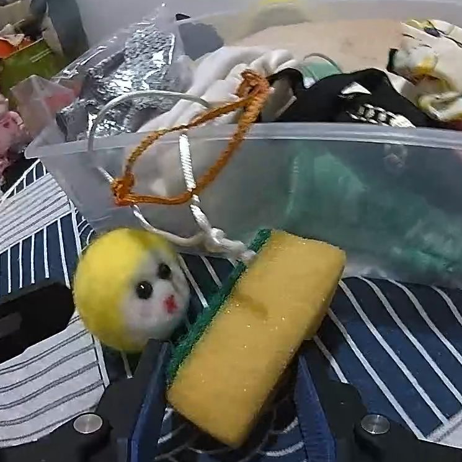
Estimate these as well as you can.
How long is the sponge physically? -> 65 millimetres
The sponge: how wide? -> 29 millimetres
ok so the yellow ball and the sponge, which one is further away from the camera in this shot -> the yellow ball
